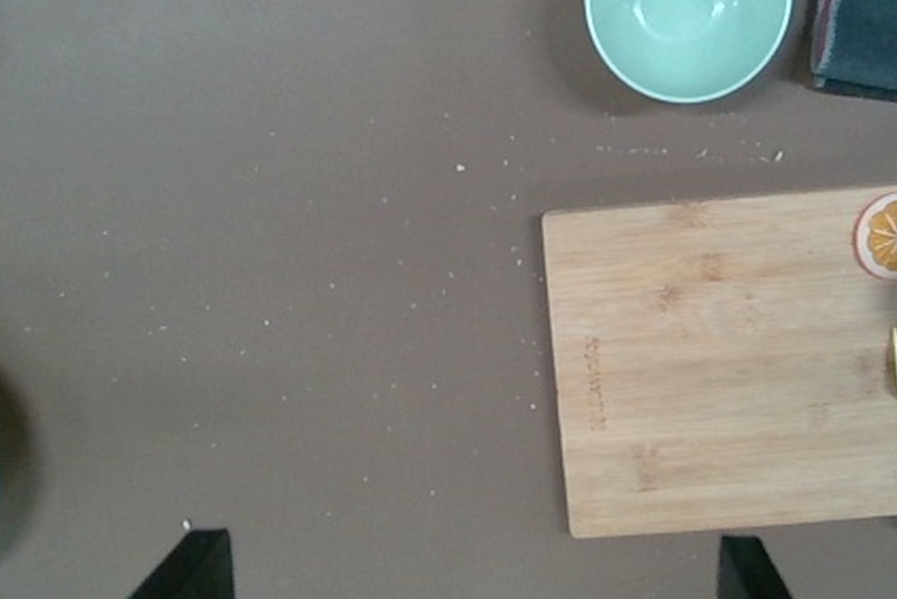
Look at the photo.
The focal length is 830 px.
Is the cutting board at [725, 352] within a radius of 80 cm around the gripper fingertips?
yes

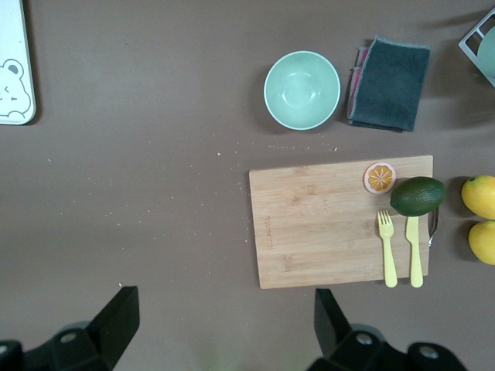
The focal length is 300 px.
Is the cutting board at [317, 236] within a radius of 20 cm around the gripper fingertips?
no

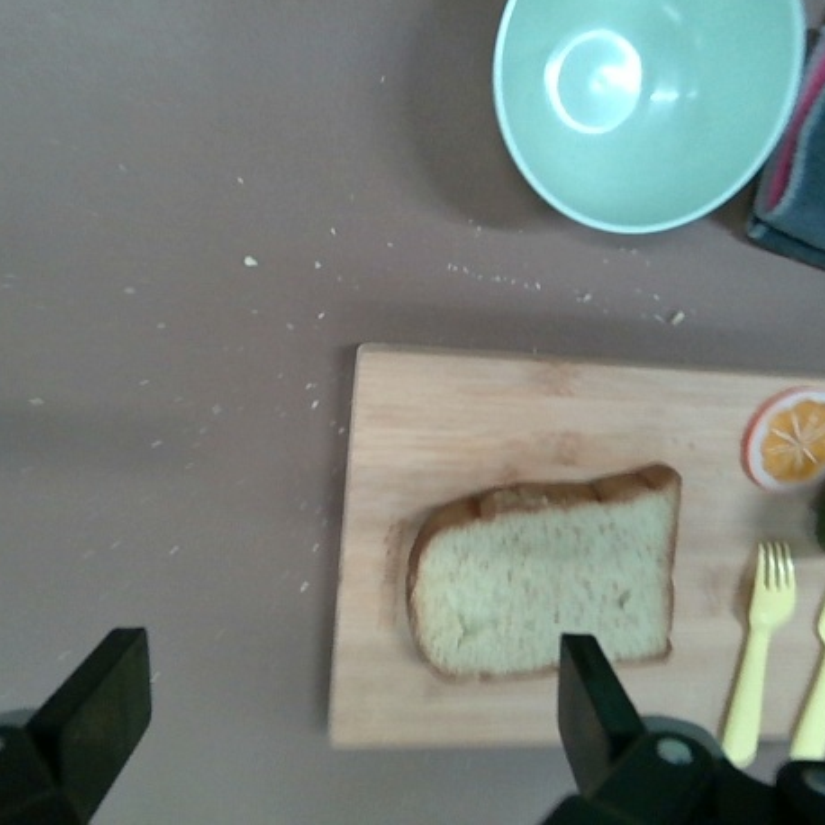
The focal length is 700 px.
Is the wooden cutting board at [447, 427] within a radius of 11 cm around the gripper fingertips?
no

